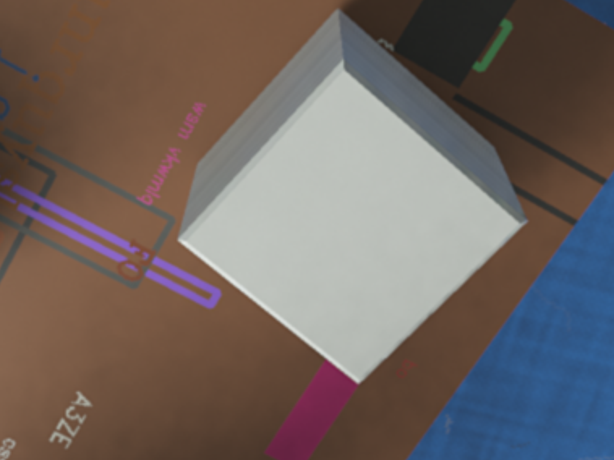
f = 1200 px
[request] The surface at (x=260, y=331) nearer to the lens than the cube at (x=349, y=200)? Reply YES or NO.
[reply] NO
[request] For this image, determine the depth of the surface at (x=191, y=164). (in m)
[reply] Depth: 0.250 meters.
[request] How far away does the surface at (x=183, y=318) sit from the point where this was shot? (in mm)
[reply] Close to 263 millimeters.
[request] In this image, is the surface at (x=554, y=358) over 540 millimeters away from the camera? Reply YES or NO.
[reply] NO
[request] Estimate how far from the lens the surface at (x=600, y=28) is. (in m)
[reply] Roughly 0.239 meters from the viewpoint.
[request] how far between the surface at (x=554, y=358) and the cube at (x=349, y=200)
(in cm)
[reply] I'd say 8.4 centimeters.
